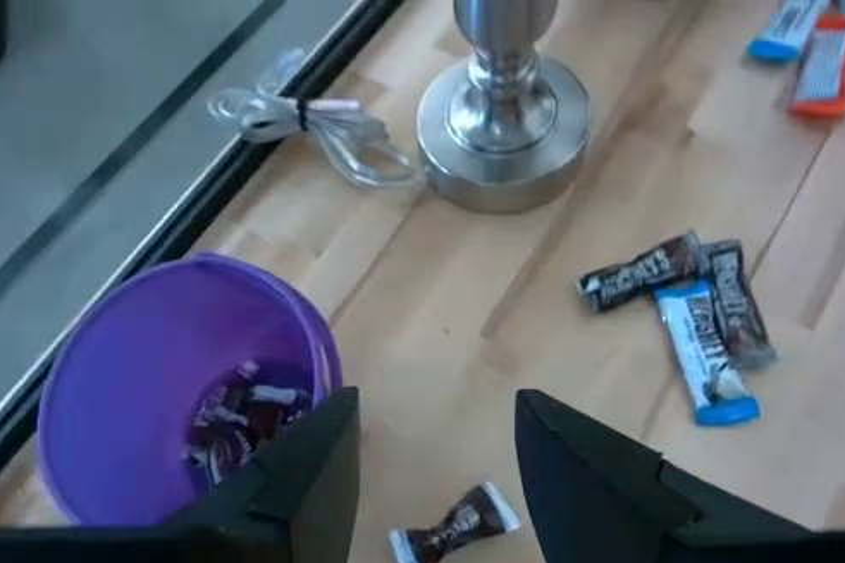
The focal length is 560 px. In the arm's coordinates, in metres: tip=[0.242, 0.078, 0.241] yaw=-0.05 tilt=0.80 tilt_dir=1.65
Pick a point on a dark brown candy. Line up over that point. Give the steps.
Dark brown candy: at (451, 529)
Spot straight below the gripper: (461, 520)
Error right in the picture ≈ -0.006 m
Error up in the picture ≈ -0.004 m
Picture right, in the arm's axes = (cos(yaw), sin(yaw)) = (cos(-0.05), sin(-0.05)) = (0.999, -0.050)
Picture up, in the arm's axes = (-sin(yaw), cos(yaw)) = (0.050, 0.999)
Move = error right * picture right + error up * picture up = -0.006 * (0.999, -0.050) + (-0.004) * (0.050, 0.999) = (-0.006, -0.004) m
Goal = tip + move = (0.242, 0.078) + (-0.006, -0.004) = (0.236, 0.074) m
Distance to move = sqrt((-0.006)^2 + (-0.004)^2) = 0.007 m
Lined up before the move (within 0.02 m)? 0.007 < 0.02, so yes
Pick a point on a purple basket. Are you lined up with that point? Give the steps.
Purple basket: at (117, 405)
Spot straight below the gripper: (461, 520)
Error right in the picture ≈ -0.193 m
Error up in the picture ≈ 0.060 m
Picture right, in the arm's axes = (cos(yaw), sin(yaw)) = (cos(-0.05), sin(-0.05)) = (0.999, -0.050)
Picture up, in the arm's axes = (-sin(yaw), cos(yaw)) = (0.050, 0.999)
Move = error right * picture right + error up * picture up = -0.193 * (0.999, -0.050) + 0.060 * (0.050, 0.999) = (-0.190, 0.070) m
Goal = tip + move = (0.242, 0.078) + (-0.190, 0.070) = (0.052, 0.148) m
Distance to move = sqrt((-0.190)^2 + 0.070^2) = 0.202 m
Lined up (within 0.02 m)? 0.202 >= 0.02, so no
